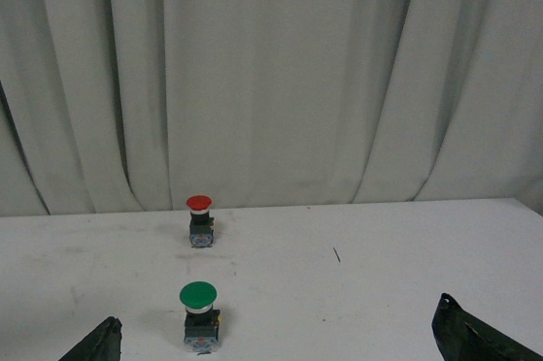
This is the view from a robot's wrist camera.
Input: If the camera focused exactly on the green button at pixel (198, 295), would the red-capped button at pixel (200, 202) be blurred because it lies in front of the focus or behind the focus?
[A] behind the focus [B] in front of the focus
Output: A
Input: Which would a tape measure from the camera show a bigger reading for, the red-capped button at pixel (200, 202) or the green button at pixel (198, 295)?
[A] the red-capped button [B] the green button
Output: A
